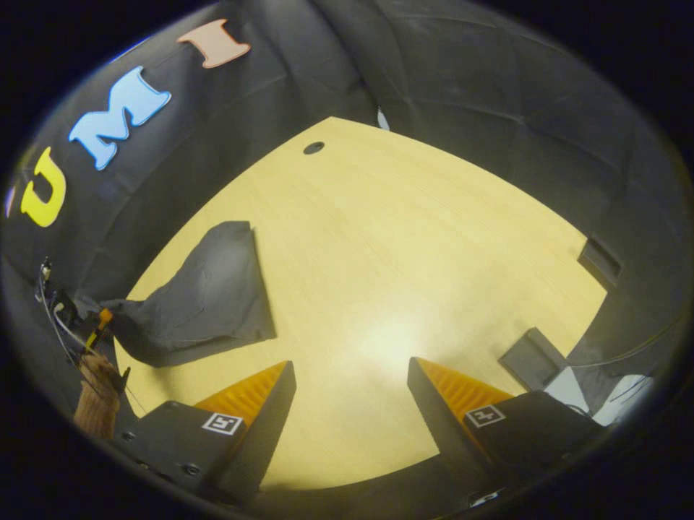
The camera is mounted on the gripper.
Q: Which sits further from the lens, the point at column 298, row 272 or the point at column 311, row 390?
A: point at column 298, row 272
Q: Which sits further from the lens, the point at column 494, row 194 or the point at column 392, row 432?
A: point at column 494, row 194
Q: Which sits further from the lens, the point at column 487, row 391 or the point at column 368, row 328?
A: point at column 368, row 328
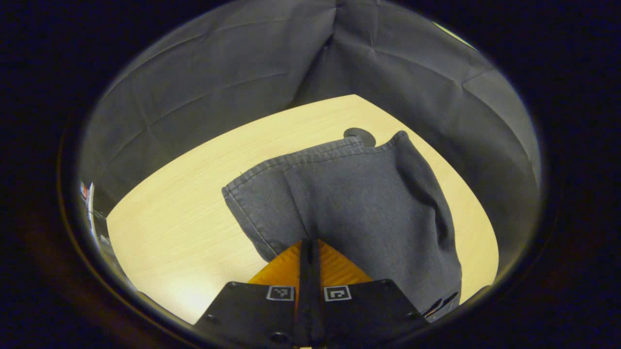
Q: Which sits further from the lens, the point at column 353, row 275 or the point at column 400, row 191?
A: point at column 400, row 191
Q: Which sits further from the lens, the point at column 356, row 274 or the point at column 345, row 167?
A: point at column 345, row 167
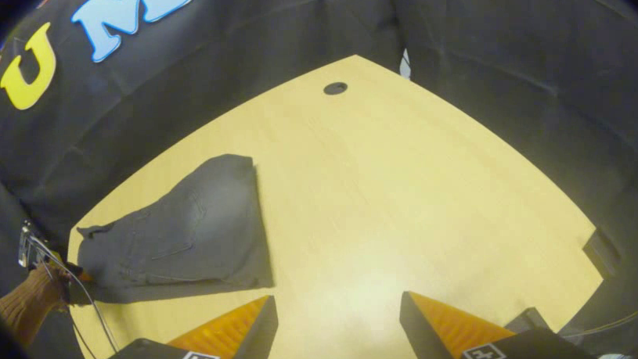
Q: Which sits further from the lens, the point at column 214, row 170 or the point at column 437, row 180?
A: point at column 214, row 170
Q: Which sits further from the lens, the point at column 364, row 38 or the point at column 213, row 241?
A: point at column 364, row 38
